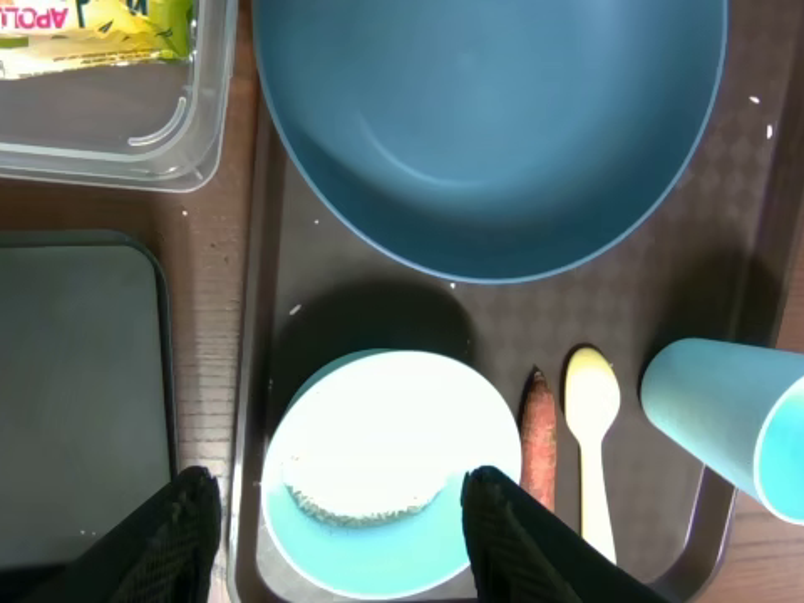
[request] in the frame, does the black tray located at 689,282 sit left or right of the blue plate located at 491,119?
[reply] right
[request] Up or down: where is the blue plate located at 491,119 in the image relative to the black tray located at 689,282?
[reply] up
[request] i'm wondering: would 4.6 inches forward take the fingertips past the black tray located at 689,282?
[reply] nope
